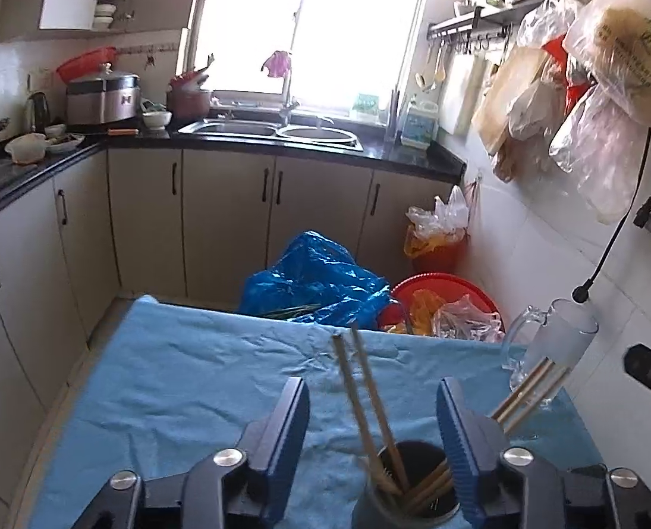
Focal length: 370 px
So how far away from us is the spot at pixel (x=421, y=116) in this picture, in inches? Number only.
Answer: 62.9
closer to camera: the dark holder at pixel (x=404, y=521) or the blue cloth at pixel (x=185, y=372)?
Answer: dark holder
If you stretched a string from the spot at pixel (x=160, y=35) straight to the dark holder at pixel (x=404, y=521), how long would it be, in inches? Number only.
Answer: 82.2
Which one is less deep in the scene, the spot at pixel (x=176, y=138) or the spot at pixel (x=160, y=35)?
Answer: spot at pixel (x=176, y=138)
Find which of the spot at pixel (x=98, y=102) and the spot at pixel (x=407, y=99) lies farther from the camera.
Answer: spot at pixel (x=407, y=99)
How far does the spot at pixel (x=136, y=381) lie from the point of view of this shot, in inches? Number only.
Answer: 15.7
